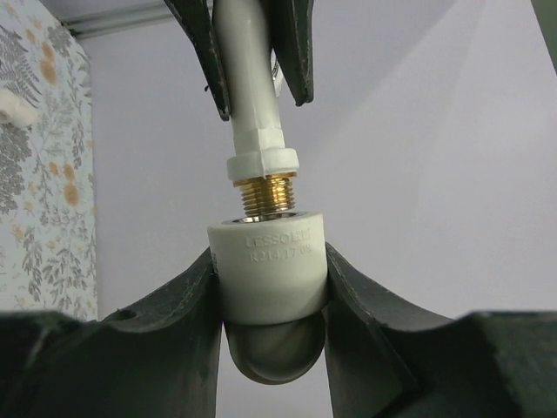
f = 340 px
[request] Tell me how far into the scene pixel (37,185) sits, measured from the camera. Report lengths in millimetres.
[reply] It's about 511 millimetres away.
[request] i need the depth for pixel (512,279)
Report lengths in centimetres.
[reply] Looks like 58.9 centimetres.
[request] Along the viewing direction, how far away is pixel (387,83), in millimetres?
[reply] Around 677 millimetres.
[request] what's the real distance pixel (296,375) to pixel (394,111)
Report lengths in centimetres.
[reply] Somewhere around 64.7 centimetres.
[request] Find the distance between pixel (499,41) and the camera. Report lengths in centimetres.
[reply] That's 68.3 centimetres.
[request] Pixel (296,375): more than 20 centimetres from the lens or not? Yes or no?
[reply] no
